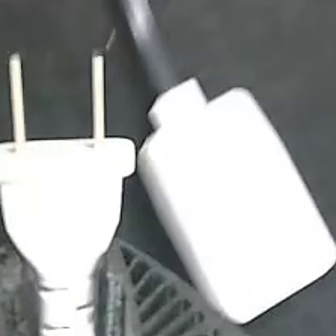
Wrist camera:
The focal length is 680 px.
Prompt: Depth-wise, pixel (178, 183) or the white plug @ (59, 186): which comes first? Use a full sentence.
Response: Comparing pixel (178, 183) and the white plug @ (59, 186), the smaller distance from the camera belongs to the white plug @ (59, 186).

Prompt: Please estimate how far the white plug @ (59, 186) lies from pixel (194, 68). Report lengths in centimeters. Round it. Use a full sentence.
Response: The distance from the white plug @ (59, 186) to pixel (194, 68) is 8 centimeters.

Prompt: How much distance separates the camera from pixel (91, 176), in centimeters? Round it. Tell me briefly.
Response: The distance between the lens and pixel (91, 176) is 11 centimeters.

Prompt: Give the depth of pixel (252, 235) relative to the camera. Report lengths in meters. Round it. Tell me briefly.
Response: Measured from the camera, pixel (252, 235) is 0.16 meters away.

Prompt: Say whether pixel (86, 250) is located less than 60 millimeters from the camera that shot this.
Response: No.

